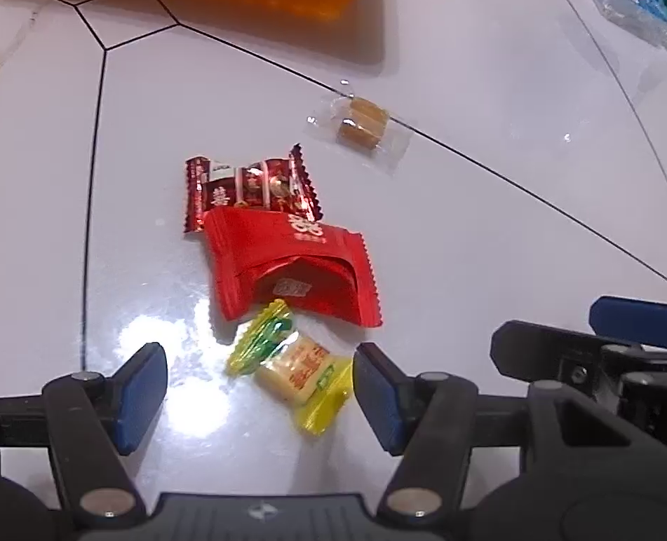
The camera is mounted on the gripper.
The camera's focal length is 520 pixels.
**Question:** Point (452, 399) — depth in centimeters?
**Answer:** About 9.7 centimeters.

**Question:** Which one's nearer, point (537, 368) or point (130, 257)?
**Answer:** Point (537, 368).

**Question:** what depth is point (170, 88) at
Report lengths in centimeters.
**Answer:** About 23.4 centimeters.

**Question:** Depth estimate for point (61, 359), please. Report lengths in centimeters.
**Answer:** About 17.2 centimeters.

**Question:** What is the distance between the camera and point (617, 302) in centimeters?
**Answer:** About 21.2 centimeters.

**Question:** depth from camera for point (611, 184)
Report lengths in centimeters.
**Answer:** About 30.6 centimeters.

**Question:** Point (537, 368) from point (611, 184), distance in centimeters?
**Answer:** About 20.6 centimeters.

